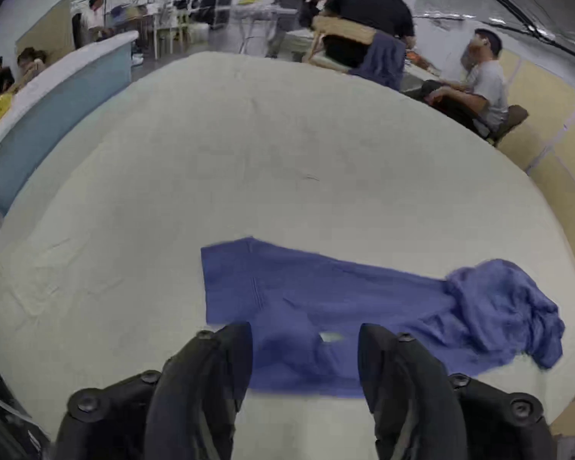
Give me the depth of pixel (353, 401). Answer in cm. 16.0
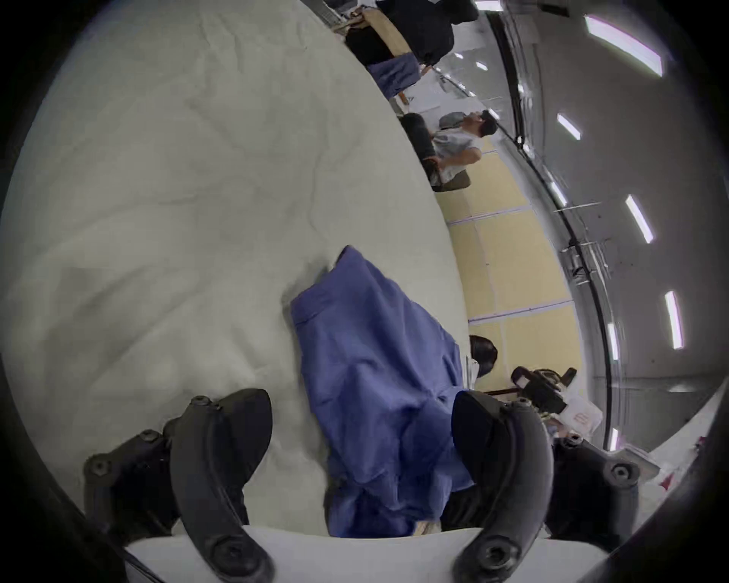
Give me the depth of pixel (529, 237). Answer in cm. 154.7
